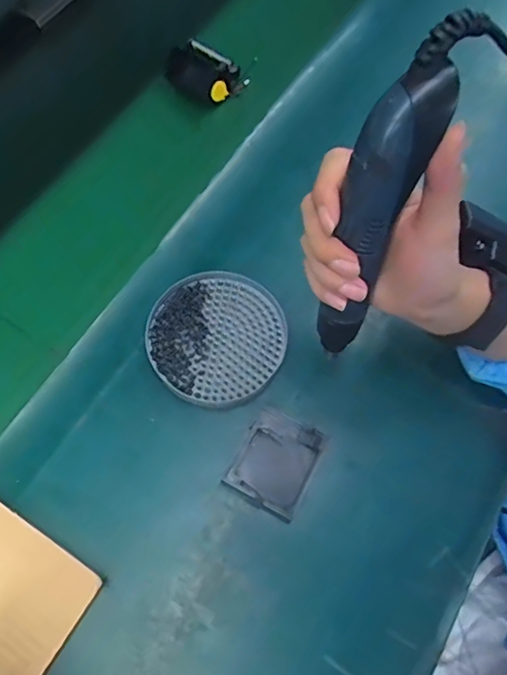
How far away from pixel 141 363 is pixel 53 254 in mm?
211

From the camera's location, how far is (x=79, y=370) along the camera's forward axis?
0.443m

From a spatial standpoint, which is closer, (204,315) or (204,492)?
(204,492)

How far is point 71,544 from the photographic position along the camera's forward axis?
0.393m

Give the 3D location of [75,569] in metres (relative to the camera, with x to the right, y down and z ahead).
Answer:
(-0.125, 0.164, 0.373)

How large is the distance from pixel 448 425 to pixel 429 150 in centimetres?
24.7

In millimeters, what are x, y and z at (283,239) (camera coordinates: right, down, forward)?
(27, -89, 484)

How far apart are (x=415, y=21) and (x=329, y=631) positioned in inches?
20.21

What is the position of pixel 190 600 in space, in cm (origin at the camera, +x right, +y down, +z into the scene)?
(-4.5, 18.8, 37.8)

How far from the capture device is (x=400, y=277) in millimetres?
337

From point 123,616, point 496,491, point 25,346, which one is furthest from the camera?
point 25,346

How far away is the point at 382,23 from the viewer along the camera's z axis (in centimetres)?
55.6

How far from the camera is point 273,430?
420 mm

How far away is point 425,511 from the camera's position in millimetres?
412

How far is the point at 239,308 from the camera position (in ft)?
1.492

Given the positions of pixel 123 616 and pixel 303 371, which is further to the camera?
pixel 303 371

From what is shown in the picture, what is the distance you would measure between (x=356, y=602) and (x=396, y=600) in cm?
3.0

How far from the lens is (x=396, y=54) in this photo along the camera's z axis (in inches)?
22.51

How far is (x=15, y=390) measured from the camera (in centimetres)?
45.6

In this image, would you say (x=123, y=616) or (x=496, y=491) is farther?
(x=496, y=491)

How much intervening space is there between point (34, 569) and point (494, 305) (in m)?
0.370

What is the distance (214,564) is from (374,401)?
0.182 metres

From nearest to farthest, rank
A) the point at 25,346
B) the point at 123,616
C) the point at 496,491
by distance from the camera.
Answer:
the point at 123,616, the point at 496,491, the point at 25,346
